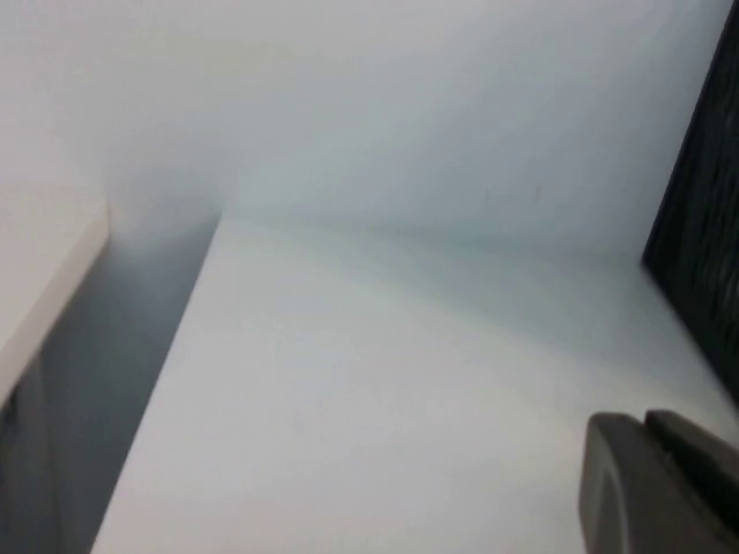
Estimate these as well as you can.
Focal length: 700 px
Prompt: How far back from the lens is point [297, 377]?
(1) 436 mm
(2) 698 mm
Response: (1)

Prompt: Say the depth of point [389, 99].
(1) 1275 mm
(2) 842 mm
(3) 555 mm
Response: (3)

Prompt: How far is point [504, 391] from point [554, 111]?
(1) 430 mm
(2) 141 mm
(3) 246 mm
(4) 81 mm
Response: (3)

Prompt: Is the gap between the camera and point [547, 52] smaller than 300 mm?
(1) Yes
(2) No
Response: (2)

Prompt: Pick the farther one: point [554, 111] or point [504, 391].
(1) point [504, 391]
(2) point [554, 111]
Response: (2)

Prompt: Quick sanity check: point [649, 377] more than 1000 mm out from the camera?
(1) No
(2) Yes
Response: (1)

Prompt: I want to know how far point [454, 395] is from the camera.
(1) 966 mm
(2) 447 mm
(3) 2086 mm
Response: (2)

